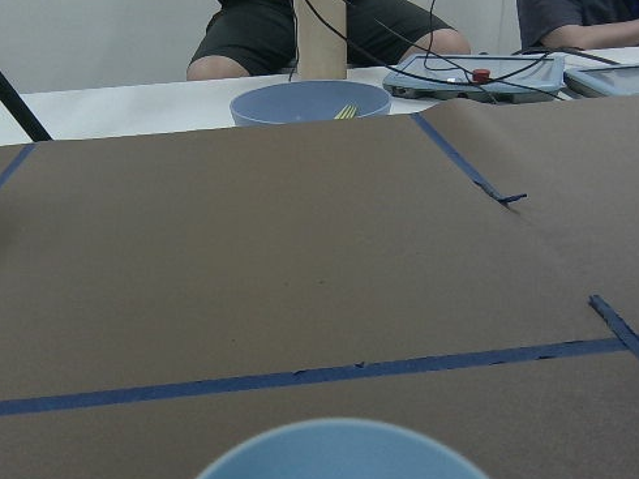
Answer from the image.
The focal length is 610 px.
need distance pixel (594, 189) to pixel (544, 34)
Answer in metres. 1.27
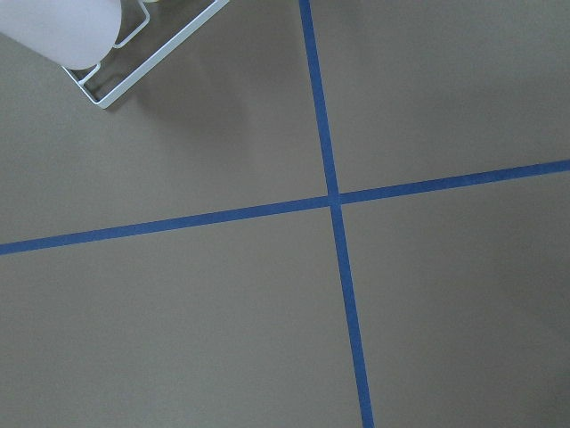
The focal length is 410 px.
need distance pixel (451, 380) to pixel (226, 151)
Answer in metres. 0.29
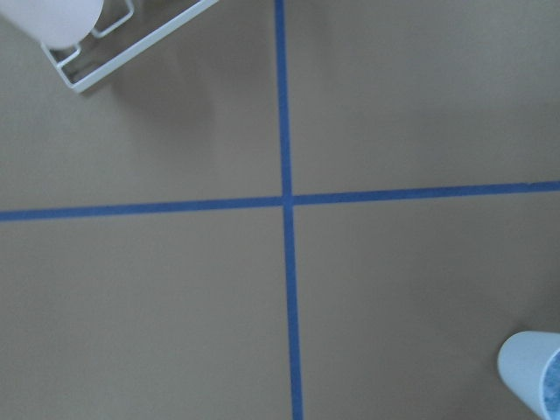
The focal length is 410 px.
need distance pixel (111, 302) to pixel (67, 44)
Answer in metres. 0.24
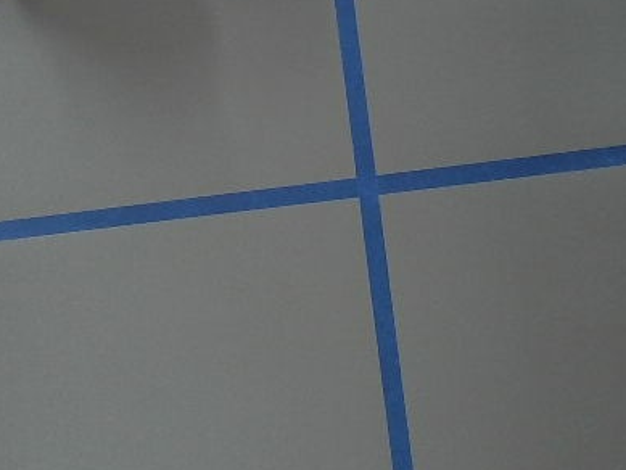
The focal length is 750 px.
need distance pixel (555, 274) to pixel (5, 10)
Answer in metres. 0.31
